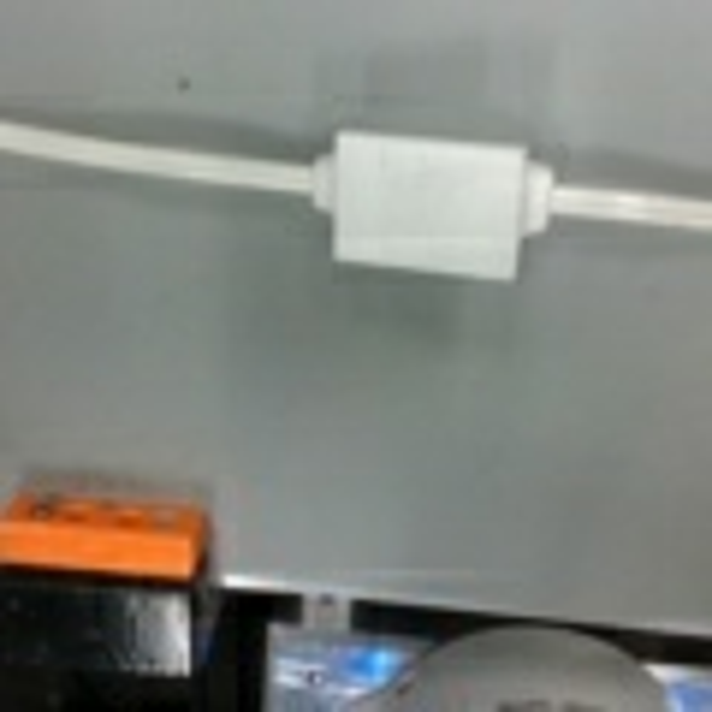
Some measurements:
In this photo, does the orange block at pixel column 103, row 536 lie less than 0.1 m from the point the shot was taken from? No.
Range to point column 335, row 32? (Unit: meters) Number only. 0.217
